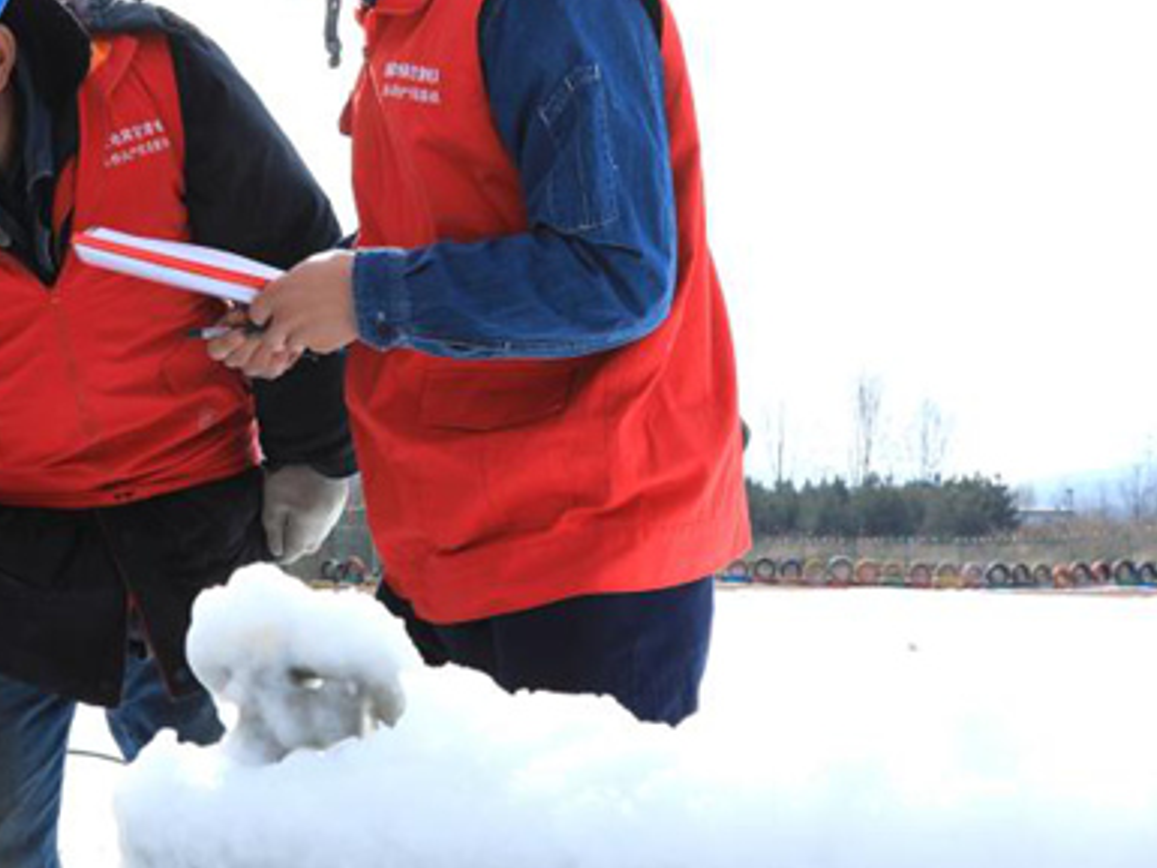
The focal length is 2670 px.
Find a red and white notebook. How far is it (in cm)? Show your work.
Location: (175, 265)
Edges: (76, 241), (277, 280)
Size in pixels = sqrt((277 - 76)^2 + (280 - 241)^2) = 205 px
Actual size ≈ 21.7 cm
Distance = focal length * actual size / size in pixels = 2670 * 21.7 / 205 = 282.6 cm
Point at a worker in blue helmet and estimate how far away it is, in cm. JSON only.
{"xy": [40, 464], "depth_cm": 310.2}
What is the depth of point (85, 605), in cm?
303.8
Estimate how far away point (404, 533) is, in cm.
269.1
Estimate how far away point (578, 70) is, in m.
2.467
